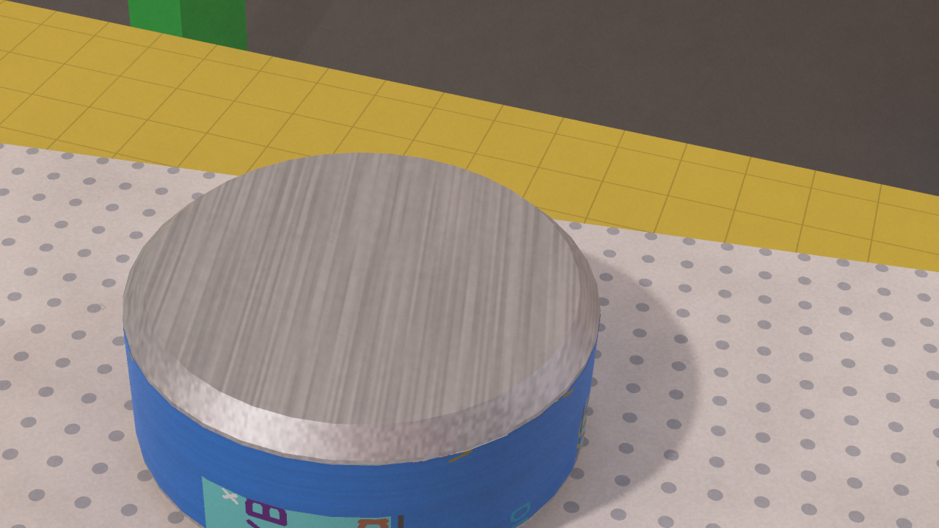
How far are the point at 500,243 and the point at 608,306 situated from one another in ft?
0.17

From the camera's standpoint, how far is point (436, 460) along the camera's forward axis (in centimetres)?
23.9

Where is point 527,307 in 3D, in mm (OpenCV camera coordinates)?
(10, 8, 261)

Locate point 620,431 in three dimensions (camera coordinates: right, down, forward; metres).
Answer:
(0.029, 0.032, 0.288)

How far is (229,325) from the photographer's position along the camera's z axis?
253 mm

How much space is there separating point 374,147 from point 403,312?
11.2cm

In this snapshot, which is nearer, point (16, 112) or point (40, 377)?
point (40, 377)

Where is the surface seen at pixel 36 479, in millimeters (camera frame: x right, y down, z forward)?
(-78, 39, 271)

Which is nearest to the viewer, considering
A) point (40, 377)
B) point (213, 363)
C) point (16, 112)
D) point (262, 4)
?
point (213, 363)

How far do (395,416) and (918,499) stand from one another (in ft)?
0.34

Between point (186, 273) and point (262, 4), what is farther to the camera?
point (262, 4)

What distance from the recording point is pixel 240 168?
0.35 meters

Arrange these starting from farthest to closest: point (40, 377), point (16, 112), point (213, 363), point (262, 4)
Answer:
point (262, 4) > point (16, 112) > point (40, 377) > point (213, 363)

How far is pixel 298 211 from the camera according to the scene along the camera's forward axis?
280mm

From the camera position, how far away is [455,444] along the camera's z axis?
0.783 feet

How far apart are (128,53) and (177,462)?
0.560 ft

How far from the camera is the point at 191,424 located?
243 millimetres

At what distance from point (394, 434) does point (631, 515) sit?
0.06m

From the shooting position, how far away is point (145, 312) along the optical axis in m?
0.26

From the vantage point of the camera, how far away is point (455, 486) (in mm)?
244

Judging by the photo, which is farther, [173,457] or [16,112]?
[16,112]

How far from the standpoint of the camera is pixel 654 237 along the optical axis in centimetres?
33.8

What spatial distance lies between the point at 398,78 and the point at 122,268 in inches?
53.92
